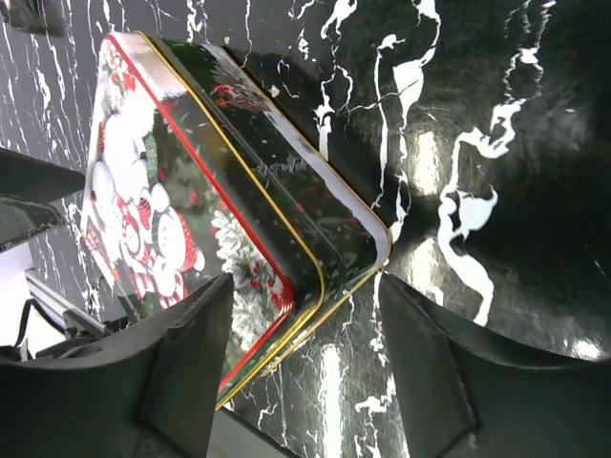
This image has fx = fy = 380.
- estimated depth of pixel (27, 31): 0.394 meters.
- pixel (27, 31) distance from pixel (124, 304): 0.345 meters.
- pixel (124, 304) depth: 0.255 meters.
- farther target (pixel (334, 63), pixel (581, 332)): Pixel (334, 63).
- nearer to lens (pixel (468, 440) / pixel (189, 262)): Pixel (468, 440).
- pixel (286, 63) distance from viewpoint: 0.199 meters.
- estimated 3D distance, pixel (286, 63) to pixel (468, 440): 0.188 meters.
